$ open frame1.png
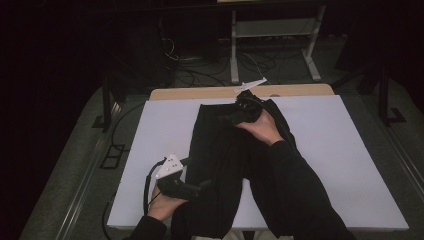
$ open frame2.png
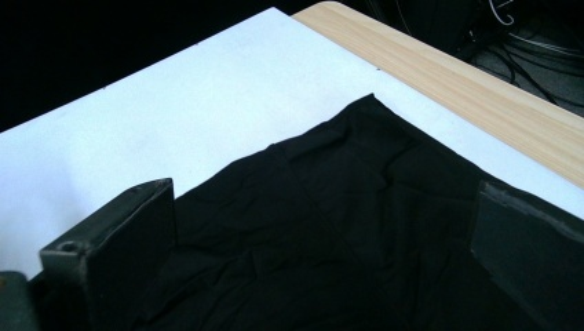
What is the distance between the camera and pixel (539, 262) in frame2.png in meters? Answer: 0.066
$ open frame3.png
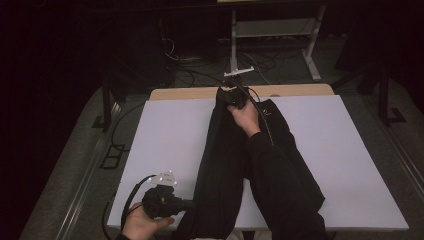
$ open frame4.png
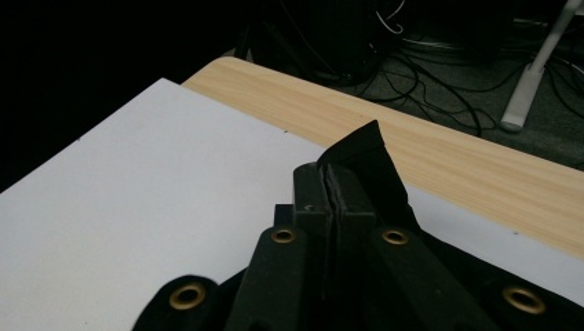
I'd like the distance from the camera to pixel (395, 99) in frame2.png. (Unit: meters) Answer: 0.285
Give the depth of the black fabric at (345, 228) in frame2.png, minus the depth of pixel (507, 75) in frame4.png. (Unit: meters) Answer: -1.064
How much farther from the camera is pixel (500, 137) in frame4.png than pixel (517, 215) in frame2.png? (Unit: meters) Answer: 1.014
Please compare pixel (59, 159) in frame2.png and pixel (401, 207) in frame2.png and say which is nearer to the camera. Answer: pixel (401, 207) in frame2.png
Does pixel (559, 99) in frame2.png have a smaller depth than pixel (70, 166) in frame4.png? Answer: No.
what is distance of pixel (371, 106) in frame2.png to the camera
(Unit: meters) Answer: 0.261
